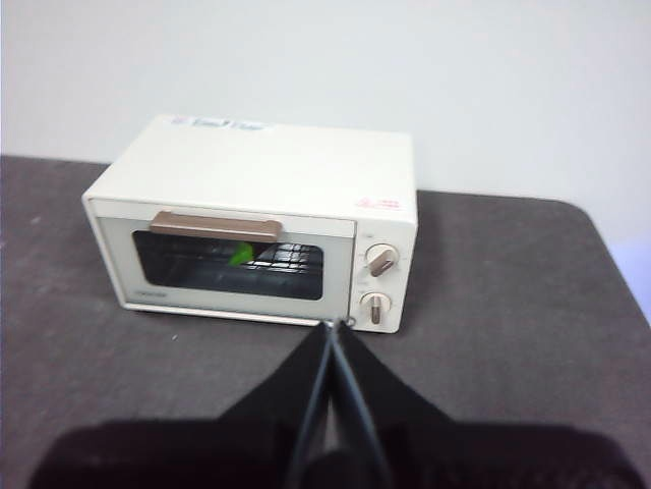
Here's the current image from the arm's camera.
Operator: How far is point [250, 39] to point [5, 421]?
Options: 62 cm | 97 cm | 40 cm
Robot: 62 cm
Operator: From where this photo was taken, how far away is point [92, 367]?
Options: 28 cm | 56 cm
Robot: 56 cm
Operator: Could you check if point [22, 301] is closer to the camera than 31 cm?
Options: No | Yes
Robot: No
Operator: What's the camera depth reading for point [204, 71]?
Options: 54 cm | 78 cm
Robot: 78 cm
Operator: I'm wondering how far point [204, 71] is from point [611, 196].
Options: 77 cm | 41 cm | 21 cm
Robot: 77 cm
